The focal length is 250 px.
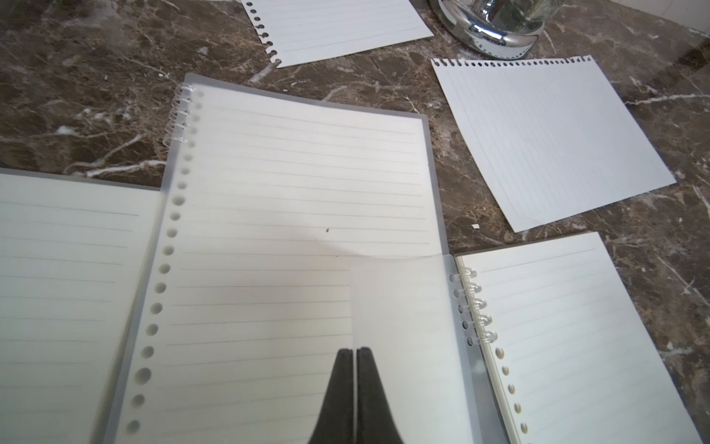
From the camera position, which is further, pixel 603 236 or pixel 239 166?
pixel 603 236

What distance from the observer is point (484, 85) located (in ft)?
0.850

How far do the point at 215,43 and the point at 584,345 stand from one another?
0.358m

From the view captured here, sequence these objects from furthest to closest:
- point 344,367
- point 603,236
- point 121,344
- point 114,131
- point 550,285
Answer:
1. point 603,236
2. point 550,285
3. point 114,131
4. point 121,344
5. point 344,367

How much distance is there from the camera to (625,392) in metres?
0.175

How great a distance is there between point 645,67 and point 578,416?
1.507 feet

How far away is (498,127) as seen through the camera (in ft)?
0.795

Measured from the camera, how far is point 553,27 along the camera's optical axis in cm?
33.3

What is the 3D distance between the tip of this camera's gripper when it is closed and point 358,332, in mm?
54

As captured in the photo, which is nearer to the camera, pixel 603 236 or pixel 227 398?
pixel 227 398

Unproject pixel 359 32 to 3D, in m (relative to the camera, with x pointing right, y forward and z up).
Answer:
(0.007, 0.245, 0.174)

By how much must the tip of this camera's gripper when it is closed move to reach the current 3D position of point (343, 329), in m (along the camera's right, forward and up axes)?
(-0.005, 0.052, -0.009)

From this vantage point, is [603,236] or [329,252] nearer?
[329,252]

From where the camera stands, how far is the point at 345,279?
157 millimetres

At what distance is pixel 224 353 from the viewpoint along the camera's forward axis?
13.1cm

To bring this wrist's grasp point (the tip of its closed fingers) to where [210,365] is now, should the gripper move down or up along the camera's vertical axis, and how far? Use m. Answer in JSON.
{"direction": "down", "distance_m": 0.019}

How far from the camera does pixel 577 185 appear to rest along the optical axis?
0.786ft

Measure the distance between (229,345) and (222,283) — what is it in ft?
0.102

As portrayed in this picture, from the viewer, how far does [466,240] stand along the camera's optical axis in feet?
0.632

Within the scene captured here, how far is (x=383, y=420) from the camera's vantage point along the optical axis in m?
0.063

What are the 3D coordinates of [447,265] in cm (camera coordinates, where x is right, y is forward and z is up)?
(6.7, 17.6, -3.0)

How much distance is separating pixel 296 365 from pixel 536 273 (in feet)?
0.606

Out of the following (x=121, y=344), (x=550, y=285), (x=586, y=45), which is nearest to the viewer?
(x=121, y=344)

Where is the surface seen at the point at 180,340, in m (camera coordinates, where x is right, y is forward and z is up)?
(-0.089, 0.128, -0.058)

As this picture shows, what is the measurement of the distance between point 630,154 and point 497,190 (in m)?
0.196

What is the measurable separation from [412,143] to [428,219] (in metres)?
0.061

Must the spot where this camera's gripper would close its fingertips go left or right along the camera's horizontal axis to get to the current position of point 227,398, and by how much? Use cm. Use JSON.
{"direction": "left", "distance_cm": 6.2}
